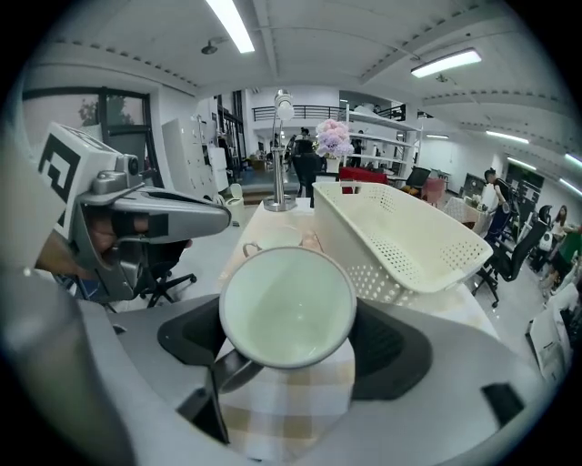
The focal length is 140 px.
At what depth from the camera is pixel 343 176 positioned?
7.040 ft

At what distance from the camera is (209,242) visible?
173.1 centimetres

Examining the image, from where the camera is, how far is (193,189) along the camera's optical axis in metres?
2.09

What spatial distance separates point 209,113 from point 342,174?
3874mm

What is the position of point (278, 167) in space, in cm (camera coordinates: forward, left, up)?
(52.6, 5.1, 26.2)

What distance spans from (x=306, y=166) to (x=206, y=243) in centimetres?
159.9

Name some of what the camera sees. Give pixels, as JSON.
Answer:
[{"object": "cup", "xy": [286, 305]}]

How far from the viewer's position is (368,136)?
2233mm

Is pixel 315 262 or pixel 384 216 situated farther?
pixel 384 216

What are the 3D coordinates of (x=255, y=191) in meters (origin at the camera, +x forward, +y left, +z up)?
(3.125, 0.835, 0.946)

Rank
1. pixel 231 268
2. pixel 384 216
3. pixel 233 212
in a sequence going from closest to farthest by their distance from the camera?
pixel 231 268 < pixel 384 216 < pixel 233 212

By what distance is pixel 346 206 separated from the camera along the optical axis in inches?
15.97

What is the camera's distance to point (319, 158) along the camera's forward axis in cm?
119.7

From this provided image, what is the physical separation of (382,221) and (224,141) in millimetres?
4161

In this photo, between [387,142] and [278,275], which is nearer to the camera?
[278,275]

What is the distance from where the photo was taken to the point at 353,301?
67mm

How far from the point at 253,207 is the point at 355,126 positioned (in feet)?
9.75

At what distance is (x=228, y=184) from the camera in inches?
133.16
